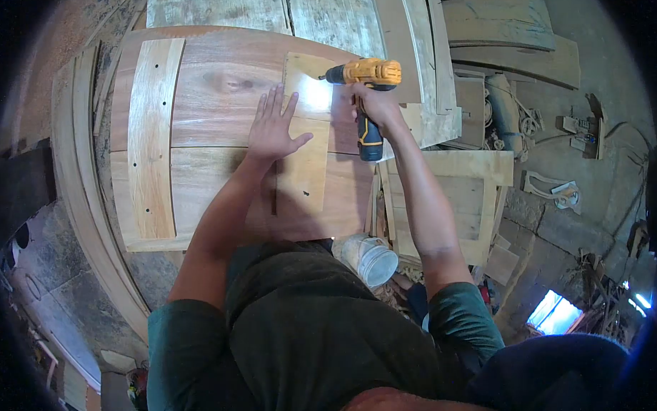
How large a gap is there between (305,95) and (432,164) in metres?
1.189

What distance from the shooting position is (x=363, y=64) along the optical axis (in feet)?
1.084

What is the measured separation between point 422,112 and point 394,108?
458 millimetres

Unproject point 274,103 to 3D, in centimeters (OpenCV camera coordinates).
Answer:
(-12.0, -22.6, 43.9)

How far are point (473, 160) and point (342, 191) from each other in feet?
3.654

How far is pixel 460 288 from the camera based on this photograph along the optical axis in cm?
27.3

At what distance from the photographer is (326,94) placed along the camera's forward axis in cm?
49.5

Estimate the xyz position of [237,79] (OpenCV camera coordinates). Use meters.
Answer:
(-0.201, -0.278, 0.397)

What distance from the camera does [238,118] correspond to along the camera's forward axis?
43.0 cm

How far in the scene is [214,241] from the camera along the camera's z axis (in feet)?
0.998

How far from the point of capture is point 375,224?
6.084 feet

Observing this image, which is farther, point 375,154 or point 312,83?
point 312,83

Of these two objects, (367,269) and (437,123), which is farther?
(367,269)

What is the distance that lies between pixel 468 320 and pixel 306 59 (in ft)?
1.966

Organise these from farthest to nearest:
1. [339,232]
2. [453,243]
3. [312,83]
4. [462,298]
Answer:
1. [339,232]
2. [312,83]
3. [453,243]
4. [462,298]

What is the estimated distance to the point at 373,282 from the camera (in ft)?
5.816

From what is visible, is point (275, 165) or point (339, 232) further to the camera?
point (339, 232)

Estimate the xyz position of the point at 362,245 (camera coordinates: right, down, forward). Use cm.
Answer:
(26.7, 31.8, 170.7)

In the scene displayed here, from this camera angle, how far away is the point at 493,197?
47.98 inches

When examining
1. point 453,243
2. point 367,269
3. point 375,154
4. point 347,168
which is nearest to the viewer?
point 453,243

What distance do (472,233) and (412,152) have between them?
1501 mm

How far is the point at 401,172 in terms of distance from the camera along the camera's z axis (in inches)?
14.65

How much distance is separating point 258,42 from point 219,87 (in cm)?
14.2
